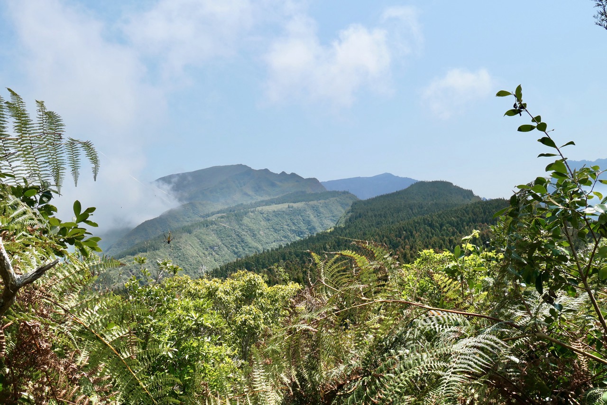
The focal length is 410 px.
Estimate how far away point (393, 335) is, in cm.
204.2
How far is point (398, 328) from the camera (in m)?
2.04
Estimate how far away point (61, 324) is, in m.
2.04
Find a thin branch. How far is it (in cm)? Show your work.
Position in the image: (426, 307)
Opposite edges: (318, 318), (519, 326)
Span in pixels = sqrt((519 - 318)^2 + (326 - 318)^2) = 201 px
Actual span: about 100.0 cm
Depth = focal length * actual span / span in pixels = 410 * 100.0 / 201 = 204.0 cm
